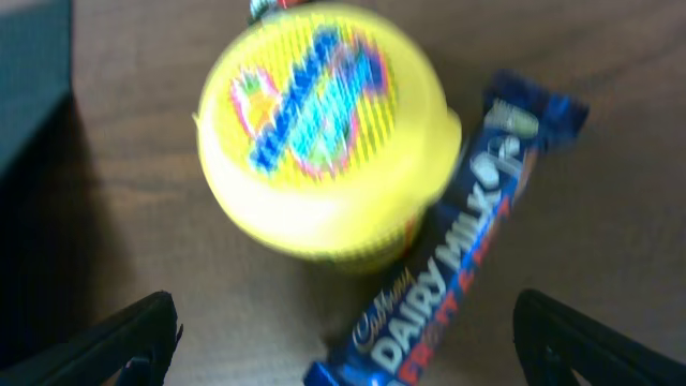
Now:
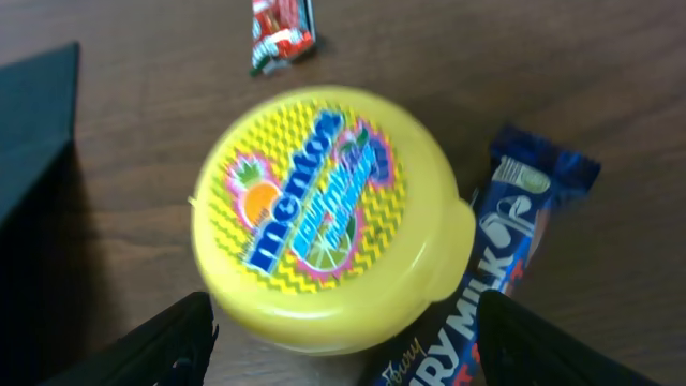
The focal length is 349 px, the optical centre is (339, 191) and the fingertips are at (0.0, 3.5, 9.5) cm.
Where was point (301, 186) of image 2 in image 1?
[300, 93]
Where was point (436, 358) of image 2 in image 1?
[425, 284]
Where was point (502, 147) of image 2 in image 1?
[494, 91]
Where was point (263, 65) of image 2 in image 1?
[261, 13]
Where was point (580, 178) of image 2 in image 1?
[568, 121]
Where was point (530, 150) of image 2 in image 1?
[522, 96]
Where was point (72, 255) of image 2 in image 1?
[76, 203]
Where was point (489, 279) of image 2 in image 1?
[476, 212]
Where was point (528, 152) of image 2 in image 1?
[520, 98]
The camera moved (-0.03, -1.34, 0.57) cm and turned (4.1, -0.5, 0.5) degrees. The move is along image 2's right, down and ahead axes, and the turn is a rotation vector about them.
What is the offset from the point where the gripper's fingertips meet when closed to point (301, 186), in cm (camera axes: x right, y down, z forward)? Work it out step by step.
Match in image 1: (300, 93)
Lens distortion: small
Without the rotation = (300, 93) rotated by (-4.1, 0.5, -0.5) degrees = (303, 120)
Parallax in y = 120 - 186 = -66 px
Pixels from centre = 120 - 191 = -71 px
Depth = (focal length × move down - pixels from centre × move ahead) / parallax = (349 × (-1.34) - (-71) × 0.57) / (-66) = (-467.66 - (-40.47)) / (-66) = -427.19 / (-66) = 6.5 cm
Right of the camera = (x - centre x) × depth / focal length = (301 - 339) × 6.5 / 349 = -0.7 cm
Down from the camera = (y - centre y) × depth / focal length = (186 - 191) × 6.5 / 349 = -0.1 cm
From the fingertips = (right, down, depth) - fingertips = (-0.7, -0.1, 6.5) - (0.0, 3.5, 9.5) = (-0.7, -3.6, -3.0) cm
If I closed now, would that point be between the fingertips? no
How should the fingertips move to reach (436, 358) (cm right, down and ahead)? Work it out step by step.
Match in image 1: (425, 284)
Lens distortion: small
Without the rotation = (425, 284) rotated by (-4.1, 0.5, -0.5) degrees = (431, 311)
Parallax in y = 311 - 358 = -47 px
Pixels from centre = 311 - 191 = 120 px
Depth = (focal length × move down - pixels from centre × move ahead) / parallax = (349 × (-1.34) - 120 × 0.57) / (-47) = (-467.66 - 68.4) / (-47) = -536.06 / (-47) = 11.4 cm
Right of the camera = (x - centre x) × depth / focal length = (436 - 339) × 11.4 / 349 = 3.2 cm
Down from the camera = (y - centre y) × depth / focal length = (358 - 191) × 11.4 / 349 = 5.5 cm
From the fingertips = (right, down, depth) - fingertips = (3.2, 5.5, 11.4) - (0.0, 3.5, 9.5) = (3.2, 2.0, 1.9) cm
If I closed now, would that point be between the fingertips? no
